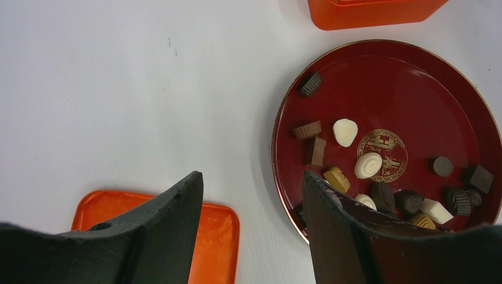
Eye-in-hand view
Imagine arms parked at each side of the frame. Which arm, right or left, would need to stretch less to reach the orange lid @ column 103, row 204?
left
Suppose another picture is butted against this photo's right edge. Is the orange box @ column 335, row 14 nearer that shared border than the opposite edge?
yes
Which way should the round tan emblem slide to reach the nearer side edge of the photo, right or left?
right
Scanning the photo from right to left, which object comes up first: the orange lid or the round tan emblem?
the round tan emblem
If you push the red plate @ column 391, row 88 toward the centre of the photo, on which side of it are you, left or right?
right
